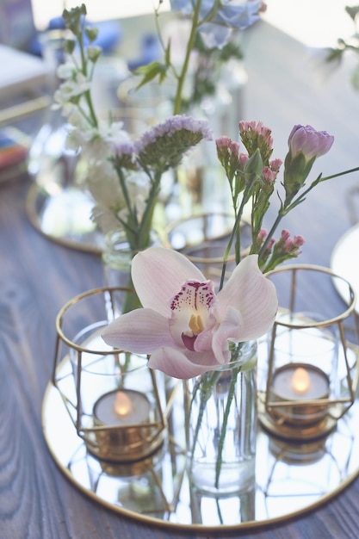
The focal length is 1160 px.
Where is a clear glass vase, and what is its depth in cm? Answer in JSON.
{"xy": [224, 425], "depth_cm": 67.6}
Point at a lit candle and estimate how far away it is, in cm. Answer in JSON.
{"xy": [300, 391], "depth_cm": 75.3}
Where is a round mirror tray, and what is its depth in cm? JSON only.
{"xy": [64, 218], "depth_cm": 103.9}
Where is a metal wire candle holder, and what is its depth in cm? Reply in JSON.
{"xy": [114, 385], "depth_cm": 75.2}
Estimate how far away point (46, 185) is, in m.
1.091
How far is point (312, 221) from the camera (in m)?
1.006
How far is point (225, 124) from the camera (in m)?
1.080
